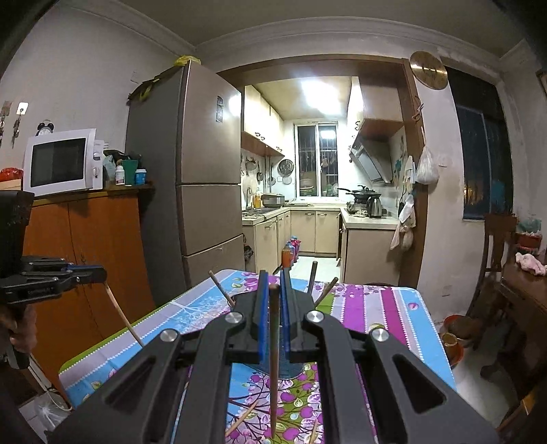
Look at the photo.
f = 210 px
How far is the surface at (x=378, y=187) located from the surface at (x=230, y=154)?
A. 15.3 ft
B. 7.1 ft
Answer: B
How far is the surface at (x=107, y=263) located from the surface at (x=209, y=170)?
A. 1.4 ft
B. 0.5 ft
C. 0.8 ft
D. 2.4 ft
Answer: D
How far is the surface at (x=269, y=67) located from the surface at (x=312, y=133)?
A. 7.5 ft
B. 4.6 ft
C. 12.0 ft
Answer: A
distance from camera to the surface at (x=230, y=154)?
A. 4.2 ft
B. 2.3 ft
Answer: A
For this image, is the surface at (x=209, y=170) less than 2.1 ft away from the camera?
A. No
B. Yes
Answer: A
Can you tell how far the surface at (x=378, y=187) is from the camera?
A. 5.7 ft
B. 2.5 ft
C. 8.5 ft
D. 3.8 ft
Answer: C
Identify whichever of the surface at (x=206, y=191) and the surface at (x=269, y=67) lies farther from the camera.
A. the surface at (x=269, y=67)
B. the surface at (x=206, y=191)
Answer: A
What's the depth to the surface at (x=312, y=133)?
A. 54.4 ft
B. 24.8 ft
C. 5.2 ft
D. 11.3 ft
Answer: D
